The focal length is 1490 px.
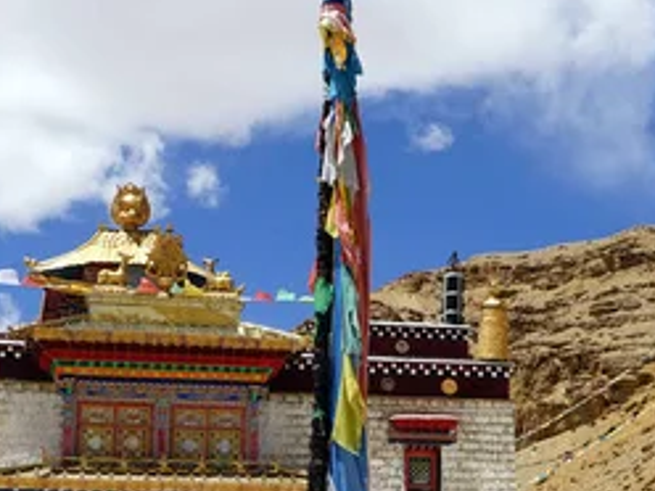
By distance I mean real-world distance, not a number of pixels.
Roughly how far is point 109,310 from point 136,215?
371cm

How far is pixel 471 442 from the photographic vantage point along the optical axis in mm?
30244

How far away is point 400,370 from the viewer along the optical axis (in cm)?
3014

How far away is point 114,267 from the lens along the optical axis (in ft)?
109

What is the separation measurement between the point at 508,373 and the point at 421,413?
7.12 feet

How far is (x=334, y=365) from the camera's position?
1759cm

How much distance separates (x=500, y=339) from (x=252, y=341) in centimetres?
547

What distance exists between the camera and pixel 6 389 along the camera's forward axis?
29.0m

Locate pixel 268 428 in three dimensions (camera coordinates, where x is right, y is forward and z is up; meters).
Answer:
(-1.21, 30.00, -3.72)

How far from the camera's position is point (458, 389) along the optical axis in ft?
99.9

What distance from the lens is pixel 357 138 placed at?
18.3 m

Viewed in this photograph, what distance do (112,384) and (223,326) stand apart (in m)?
2.47

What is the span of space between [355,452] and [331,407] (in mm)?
600

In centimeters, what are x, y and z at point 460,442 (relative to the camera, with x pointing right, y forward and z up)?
(273, 3022, -403)

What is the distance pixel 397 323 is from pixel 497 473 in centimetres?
370

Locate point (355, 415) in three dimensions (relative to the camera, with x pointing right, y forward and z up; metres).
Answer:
(0.33, 17.52, -2.02)

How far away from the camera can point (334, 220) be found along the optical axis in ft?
58.9

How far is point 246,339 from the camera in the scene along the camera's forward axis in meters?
29.0
